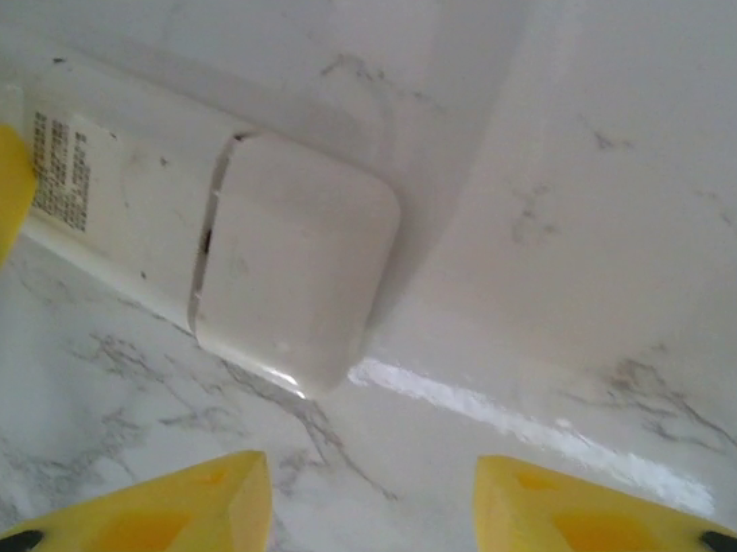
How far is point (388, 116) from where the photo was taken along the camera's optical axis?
0.114 metres

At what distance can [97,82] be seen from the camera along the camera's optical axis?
127mm

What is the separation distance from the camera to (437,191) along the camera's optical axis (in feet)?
0.375

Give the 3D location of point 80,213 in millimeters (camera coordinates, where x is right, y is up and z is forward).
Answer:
(-73, 16, 134)

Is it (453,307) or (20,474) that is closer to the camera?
(453,307)

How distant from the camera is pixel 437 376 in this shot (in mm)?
126

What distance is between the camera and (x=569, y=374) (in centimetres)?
11.3

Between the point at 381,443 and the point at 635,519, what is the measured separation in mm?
77

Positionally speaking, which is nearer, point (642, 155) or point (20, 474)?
point (642, 155)

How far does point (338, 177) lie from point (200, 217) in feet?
0.107

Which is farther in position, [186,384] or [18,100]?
[186,384]

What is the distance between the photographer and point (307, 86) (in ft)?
0.393

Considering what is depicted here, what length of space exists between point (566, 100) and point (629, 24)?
16 millimetres

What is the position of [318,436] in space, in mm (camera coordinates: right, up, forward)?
(-14, -44, 145)

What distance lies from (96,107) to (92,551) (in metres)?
0.101

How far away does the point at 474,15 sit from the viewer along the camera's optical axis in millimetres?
102

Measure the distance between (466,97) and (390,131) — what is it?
0.018 meters

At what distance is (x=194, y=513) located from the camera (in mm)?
68

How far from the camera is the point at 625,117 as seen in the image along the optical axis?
3.81 inches

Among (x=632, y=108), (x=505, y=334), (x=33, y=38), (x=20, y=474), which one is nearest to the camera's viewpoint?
(x=632, y=108)

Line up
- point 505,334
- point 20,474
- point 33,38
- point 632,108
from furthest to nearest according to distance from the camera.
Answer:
1. point 20,474
2. point 33,38
3. point 505,334
4. point 632,108

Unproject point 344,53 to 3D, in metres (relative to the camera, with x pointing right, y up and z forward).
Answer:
(-0.005, 0.048, 0.114)
